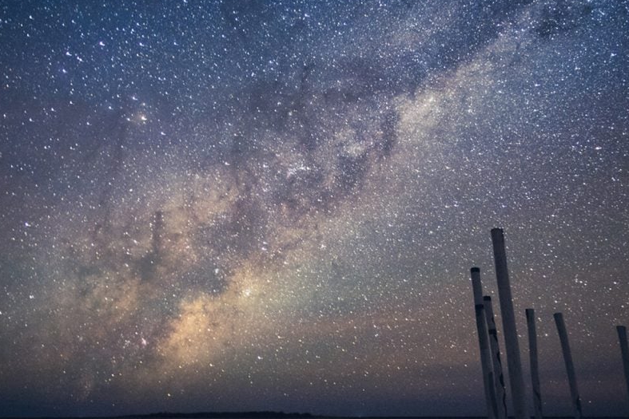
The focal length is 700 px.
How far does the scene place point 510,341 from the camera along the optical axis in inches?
659

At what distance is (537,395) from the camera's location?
2373 centimetres

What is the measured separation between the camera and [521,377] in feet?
54.8

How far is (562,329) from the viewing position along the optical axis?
27545 millimetres

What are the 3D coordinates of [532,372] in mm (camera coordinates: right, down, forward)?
(7623, 5700, 24617)

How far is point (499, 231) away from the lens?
17.4m

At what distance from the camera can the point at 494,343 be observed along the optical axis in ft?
63.9

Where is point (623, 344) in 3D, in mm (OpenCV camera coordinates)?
(12670, 5550, 28981)

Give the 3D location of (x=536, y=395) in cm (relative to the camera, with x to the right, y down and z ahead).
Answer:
(747, 626, 2370)

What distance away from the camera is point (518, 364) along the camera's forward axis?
16.7m

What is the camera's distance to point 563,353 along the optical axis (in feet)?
91.8

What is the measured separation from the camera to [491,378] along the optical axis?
20.5 meters
